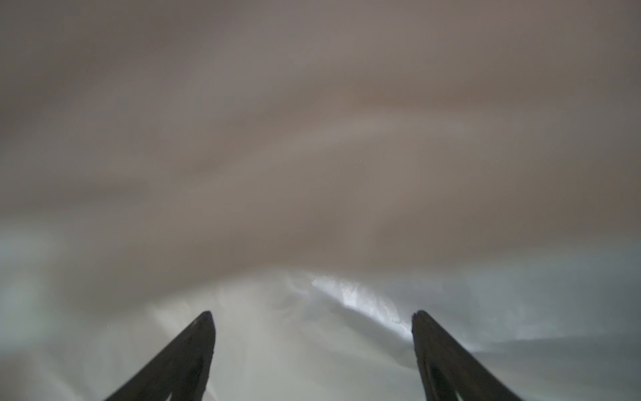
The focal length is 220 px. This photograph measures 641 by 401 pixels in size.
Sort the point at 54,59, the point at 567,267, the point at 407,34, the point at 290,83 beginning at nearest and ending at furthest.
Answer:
the point at 567,267 → the point at 407,34 → the point at 290,83 → the point at 54,59

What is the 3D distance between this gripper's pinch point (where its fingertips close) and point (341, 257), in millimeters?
48

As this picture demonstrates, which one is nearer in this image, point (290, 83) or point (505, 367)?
point (505, 367)

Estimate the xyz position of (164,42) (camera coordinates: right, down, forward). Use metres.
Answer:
(-0.128, -0.123, 0.192)

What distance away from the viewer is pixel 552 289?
0.10 metres

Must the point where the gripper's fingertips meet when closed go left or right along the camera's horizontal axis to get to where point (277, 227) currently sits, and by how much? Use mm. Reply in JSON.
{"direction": "left", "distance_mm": 26}

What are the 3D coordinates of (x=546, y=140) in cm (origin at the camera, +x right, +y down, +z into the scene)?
(10.1, -2.3, 9.7)

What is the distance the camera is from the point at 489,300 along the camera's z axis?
0.355ft

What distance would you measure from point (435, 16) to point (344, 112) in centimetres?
6.1

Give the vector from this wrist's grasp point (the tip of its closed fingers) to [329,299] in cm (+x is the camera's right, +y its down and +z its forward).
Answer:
(0.9, 1.0, 4.7)

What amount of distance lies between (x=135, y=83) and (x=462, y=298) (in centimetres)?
30.0

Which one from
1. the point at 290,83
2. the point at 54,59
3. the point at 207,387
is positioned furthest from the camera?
the point at 54,59

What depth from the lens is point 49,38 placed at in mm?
276

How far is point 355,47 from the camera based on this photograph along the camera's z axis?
0.421 ft

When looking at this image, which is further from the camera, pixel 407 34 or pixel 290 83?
pixel 290 83

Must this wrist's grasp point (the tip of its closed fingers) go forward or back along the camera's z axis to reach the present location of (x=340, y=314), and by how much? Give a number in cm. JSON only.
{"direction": "forward", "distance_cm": 4.4}

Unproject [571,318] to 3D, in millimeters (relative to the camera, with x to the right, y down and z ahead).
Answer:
(111, 49, 97)

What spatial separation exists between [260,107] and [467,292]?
0.16 meters

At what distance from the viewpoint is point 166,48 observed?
0.19 m

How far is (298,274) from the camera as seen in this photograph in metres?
0.15

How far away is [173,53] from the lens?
188 millimetres

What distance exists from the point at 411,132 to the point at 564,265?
0.09m

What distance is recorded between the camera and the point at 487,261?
108 millimetres

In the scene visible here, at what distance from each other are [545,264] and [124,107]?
0.33 meters

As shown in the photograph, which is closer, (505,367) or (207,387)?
(505,367)

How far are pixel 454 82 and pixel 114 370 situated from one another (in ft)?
1.26

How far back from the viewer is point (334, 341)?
5.60 inches
